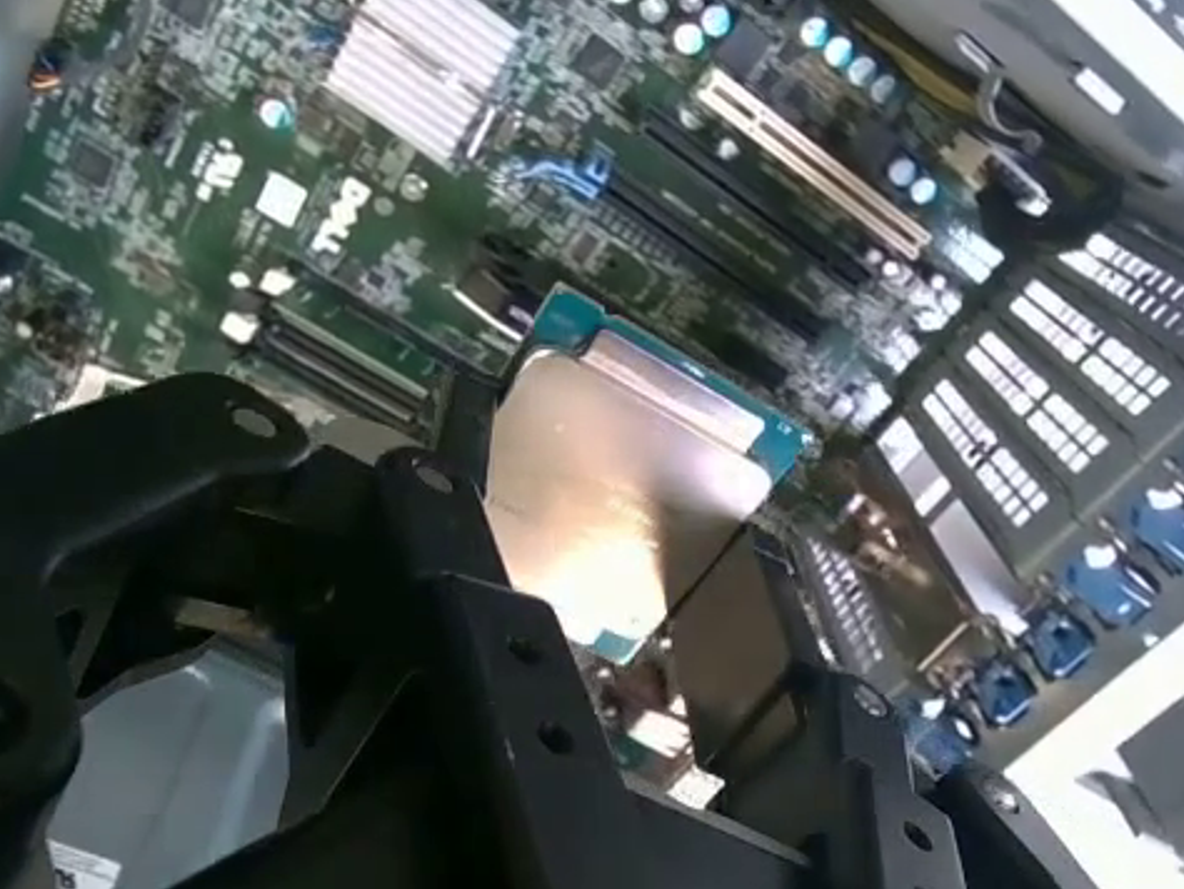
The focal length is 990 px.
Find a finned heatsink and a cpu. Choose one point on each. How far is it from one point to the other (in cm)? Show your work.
Finned heatsink: pixel (420, 48), depth ≈ 28.3 cm
Cpu: pixel (628, 498), depth ≈ 14.9 cm
Gap in the image plane ≈ 14.4 cm
Depth gap = 28.3 - 14.9 = 13.4 cm
Total distance = √(gap in the image plane² + depth gap²) = √(14.4² + 13.4²) = 19.7 cm
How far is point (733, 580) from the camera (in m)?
0.149
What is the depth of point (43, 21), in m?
0.295
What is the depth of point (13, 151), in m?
0.303
